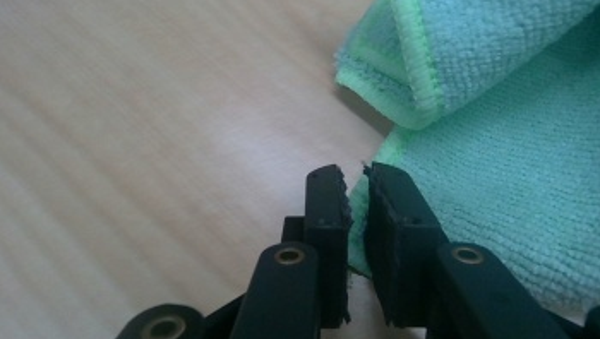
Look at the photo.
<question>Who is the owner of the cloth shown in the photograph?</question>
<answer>The photograph cannot show this.</answer>
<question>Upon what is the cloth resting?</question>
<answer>A light wood-grain surface</answer>
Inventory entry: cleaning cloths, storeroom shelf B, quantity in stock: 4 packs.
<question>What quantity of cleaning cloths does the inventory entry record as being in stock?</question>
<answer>4 packs</answer>
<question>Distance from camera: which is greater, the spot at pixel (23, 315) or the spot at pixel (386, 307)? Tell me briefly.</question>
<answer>The spot at pixel (23, 315) is further.</answer>
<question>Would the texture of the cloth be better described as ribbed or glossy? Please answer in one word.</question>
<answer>Ribbed</answer>
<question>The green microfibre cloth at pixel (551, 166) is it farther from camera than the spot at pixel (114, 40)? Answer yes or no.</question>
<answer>no</answer>
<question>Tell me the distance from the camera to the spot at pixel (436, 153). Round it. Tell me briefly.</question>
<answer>I'd say 10cm.</answer>
